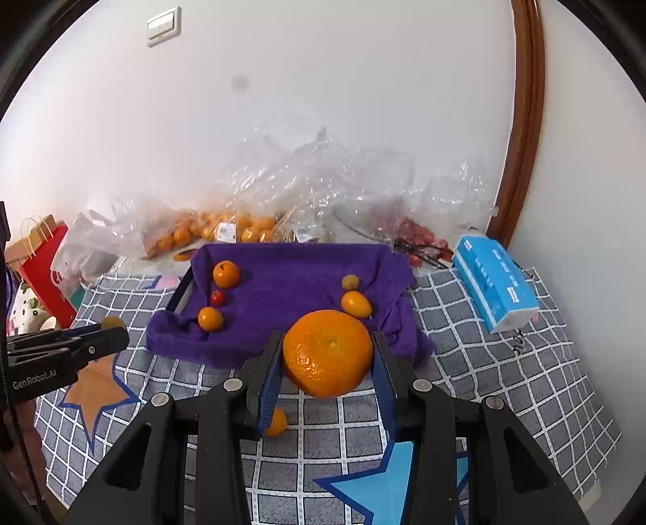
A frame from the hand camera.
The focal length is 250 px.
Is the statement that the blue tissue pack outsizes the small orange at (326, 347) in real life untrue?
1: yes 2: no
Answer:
2
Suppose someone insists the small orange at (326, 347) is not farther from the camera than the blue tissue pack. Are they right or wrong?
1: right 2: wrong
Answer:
1
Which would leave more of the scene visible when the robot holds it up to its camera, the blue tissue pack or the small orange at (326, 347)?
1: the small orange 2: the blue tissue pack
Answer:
1
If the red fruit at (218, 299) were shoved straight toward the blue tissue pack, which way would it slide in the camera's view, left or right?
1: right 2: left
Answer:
1
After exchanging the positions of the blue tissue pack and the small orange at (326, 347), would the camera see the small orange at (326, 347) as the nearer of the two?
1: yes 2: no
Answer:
2
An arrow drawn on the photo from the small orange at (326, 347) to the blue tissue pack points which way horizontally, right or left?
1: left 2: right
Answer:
2
